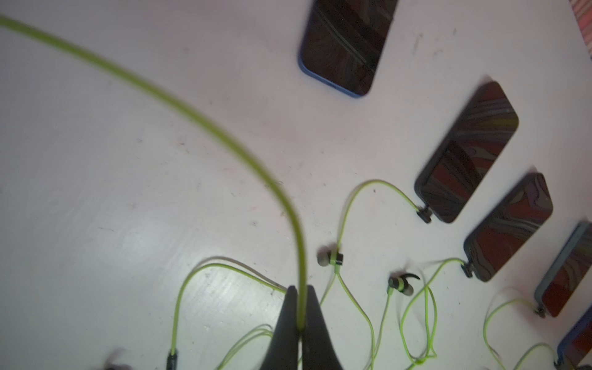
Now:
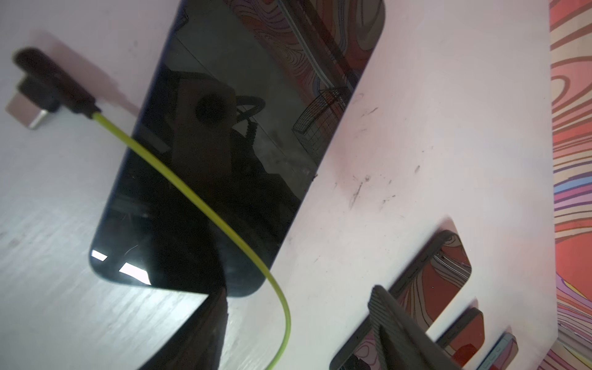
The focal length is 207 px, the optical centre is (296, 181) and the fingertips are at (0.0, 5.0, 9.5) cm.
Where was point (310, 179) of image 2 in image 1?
[390, 24]
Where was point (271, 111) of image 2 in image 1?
out of view
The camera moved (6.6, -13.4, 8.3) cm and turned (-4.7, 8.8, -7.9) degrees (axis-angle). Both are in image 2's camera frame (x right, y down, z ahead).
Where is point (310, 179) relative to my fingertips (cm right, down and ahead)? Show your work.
Same point in image 1: (390, 24)
Lens distortion: small, but non-square pixels can throw off triangulation
Estimated depth ≈ 10.1 cm
Right of the camera = (x - centre x) · depth / focal length = (310 - 296) · 10.1 / 207 = 0.7 cm
Down from the camera = (y - centre y) · depth / focal length = (179 - 181) · 10.1 / 207 = -0.1 cm
Offset = (right, down, depth) - fingertips = (0.7, -0.1, 10.1) - (0.0, 5.0, 9.5) = (0.7, -5.1, 0.6) cm
Would closing now pinch that exact spot? no
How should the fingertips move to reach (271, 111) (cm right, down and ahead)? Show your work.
Same point in image 1: out of view, so can't triangulate
Estimated depth ≈ 8.6 cm
Right of the camera ≈ -1.1 cm
Down from the camera ≈ -2.7 cm
Offset = (right, down, depth) - fingertips = (-1.1, -2.7, 8.6) - (0.0, 5.0, 9.5) = (-1.1, -7.7, -0.9) cm
Would closing now pinch that exact spot? no
